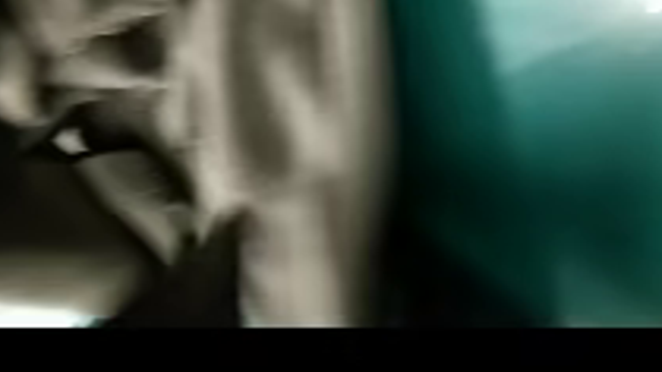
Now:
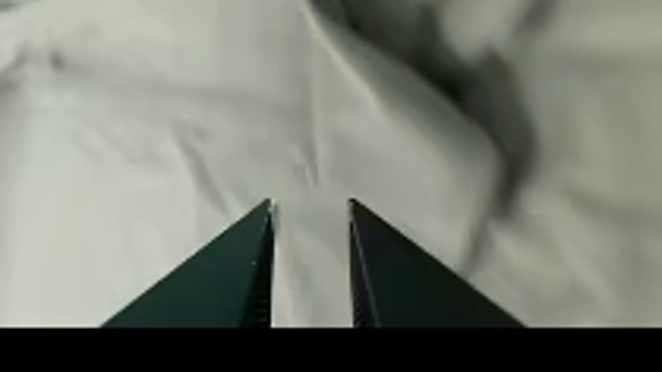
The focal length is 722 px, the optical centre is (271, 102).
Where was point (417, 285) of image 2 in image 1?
on the gripper
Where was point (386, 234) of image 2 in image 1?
on the gripper
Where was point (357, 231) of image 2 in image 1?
on the gripper
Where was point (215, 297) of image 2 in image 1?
on the gripper
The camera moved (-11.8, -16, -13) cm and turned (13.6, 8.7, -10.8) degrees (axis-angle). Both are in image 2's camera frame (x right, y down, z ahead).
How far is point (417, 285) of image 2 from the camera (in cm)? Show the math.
Match in image 1: it moves with the camera, so can't triangulate
Depth by eye: about 14.0 cm
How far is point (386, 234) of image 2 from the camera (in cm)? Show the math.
Match in image 1: it moves with the camera, so can't triangulate
Depth by eye: about 16.8 cm
